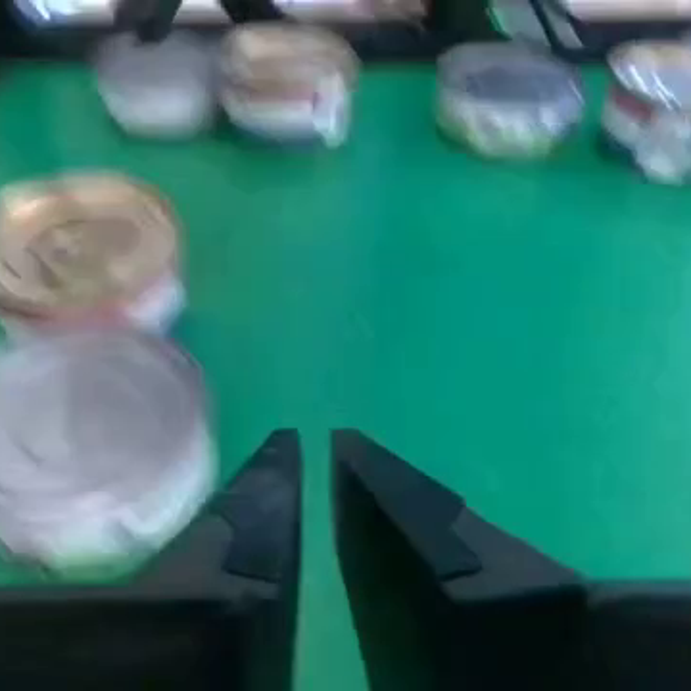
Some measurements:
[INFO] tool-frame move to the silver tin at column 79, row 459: left by 7 cm, down by 5 cm and forward by 7 cm
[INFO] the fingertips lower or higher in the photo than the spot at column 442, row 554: higher
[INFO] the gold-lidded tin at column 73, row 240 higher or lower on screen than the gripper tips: higher
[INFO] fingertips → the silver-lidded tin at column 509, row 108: 32 cm
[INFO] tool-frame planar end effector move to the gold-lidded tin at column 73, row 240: left by 9 cm and up by 1 cm
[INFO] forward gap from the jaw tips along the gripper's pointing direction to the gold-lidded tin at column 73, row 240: 16 cm
